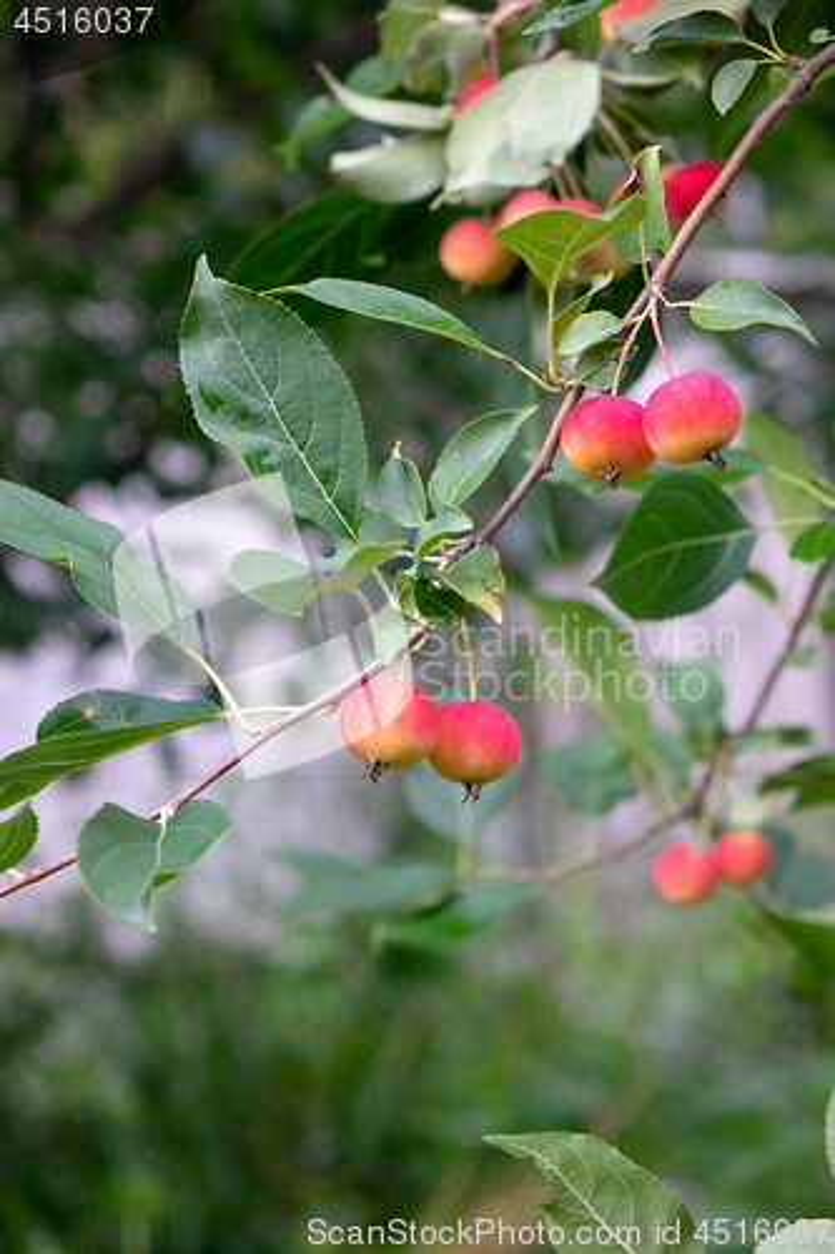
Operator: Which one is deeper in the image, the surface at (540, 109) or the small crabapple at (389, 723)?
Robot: The surface at (540, 109) lies farther out.
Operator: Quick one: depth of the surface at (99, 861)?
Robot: It's roughly 9.8 in from the lens.
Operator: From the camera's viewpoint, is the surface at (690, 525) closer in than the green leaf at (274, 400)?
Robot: No.
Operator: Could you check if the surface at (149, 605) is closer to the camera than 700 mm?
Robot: Yes.
